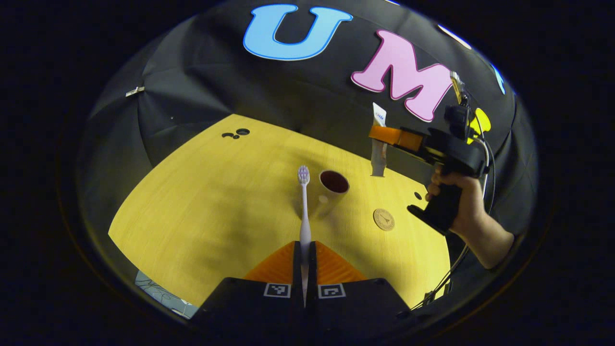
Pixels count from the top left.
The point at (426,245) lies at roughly 38 centimetres from the camera.
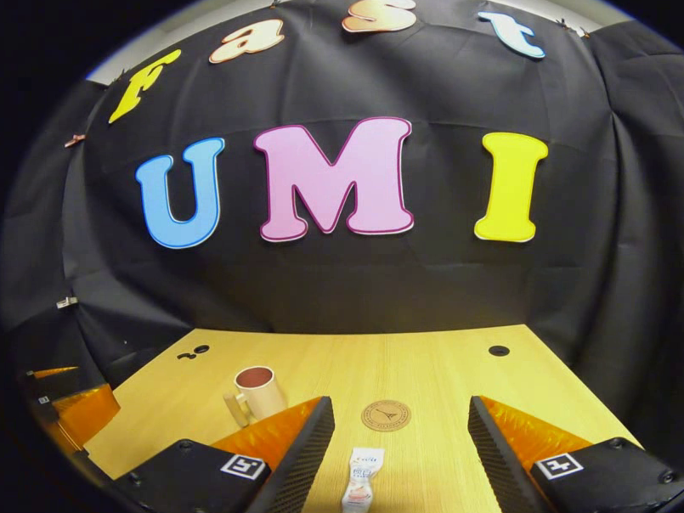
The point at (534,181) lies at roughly 52 centimetres from the camera.
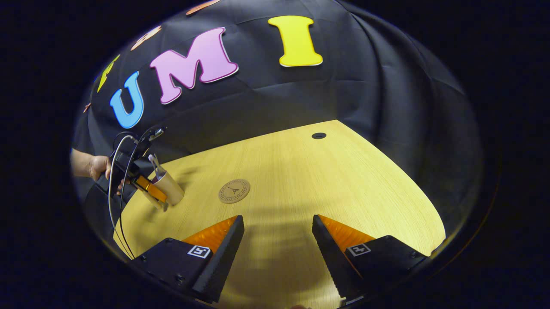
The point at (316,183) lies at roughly 29 centimetres from the camera.
